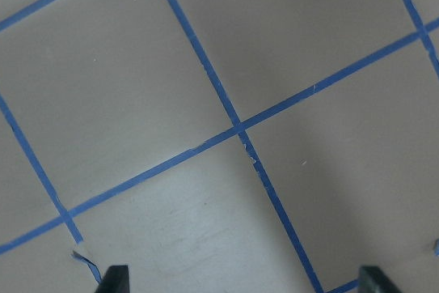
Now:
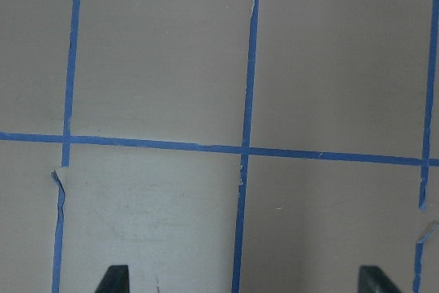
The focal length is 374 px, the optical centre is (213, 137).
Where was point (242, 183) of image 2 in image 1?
[254, 160]
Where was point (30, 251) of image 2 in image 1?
out of view
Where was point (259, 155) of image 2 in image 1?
[256, 124]
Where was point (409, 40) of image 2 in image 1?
out of view
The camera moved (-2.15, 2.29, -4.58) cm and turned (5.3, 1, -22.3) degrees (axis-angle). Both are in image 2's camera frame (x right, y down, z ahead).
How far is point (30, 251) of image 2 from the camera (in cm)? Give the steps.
Same point in image 1: out of view, so can't triangulate
Depth by eye ≈ 50.8 cm
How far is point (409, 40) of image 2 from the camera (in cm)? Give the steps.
Same point in image 1: out of view, so can't triangulate
Depth by eye ≈ 50.4 cm
